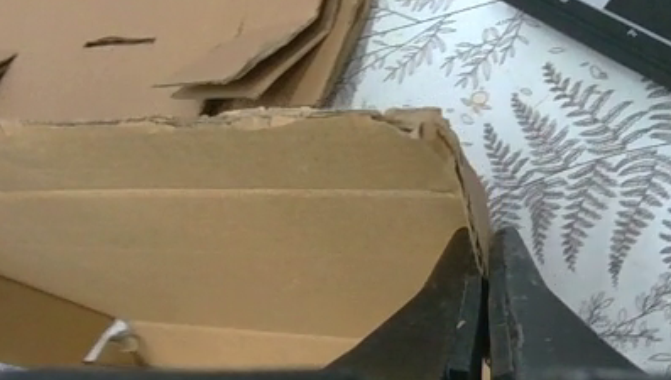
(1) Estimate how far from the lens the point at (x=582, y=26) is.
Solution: 28.0 cm
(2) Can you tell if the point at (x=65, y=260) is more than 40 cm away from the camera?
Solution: no
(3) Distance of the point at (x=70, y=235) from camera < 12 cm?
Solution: no
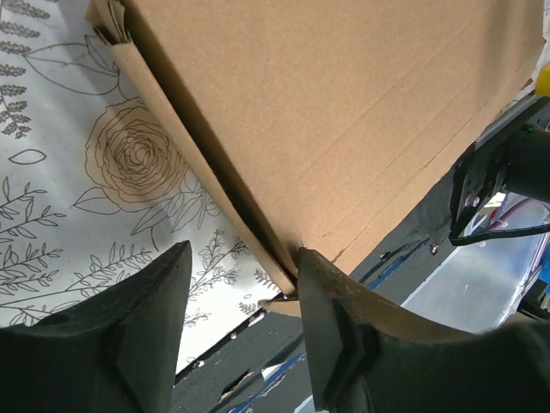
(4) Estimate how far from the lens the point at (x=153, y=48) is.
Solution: 9.2 cm
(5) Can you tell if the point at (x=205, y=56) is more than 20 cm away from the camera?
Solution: no
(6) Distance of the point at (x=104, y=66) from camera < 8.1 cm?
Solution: no
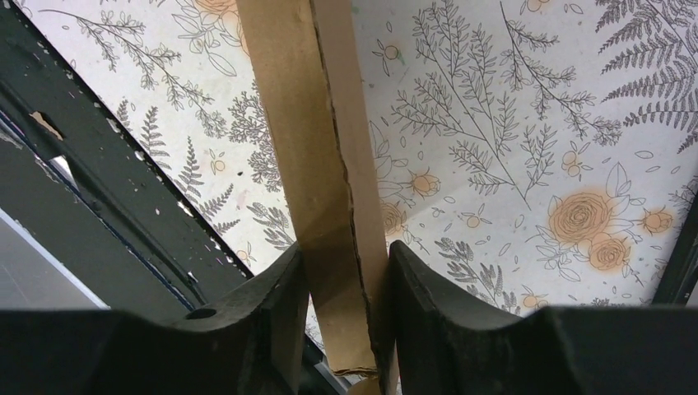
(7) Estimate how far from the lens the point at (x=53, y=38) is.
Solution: 22.4 cm
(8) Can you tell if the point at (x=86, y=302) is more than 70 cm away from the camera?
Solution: no
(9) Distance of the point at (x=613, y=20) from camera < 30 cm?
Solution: yes
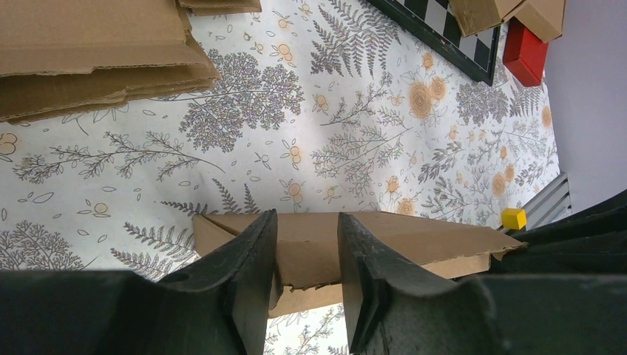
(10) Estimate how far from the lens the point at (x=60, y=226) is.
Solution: 20.9 cm
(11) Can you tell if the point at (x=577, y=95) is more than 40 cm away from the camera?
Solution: yes
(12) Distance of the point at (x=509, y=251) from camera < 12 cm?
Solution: no
